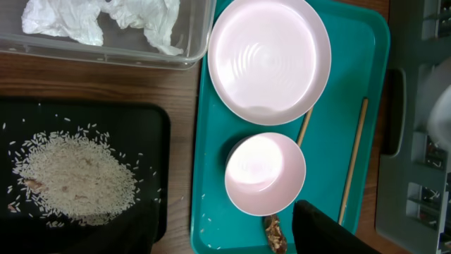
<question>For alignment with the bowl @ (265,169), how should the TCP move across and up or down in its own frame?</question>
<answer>Shift 2.4 in right and 5.7 in down.</answer>
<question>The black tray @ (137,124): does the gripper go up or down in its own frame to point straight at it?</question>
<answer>It's down.</answer>
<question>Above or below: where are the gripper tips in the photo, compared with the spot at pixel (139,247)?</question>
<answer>The gripper tips appear above the spot at pixel (139,247) in the photo.</answer>
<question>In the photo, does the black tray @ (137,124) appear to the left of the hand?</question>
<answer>yep</answer>
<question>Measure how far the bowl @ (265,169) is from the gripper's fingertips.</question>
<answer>Around 10.8 in to the bowl @ (265,169).</answer>
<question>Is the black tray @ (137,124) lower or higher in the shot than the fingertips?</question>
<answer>In the shot, the black tray @ (137,124) appears higher than the fingertips.</answer>
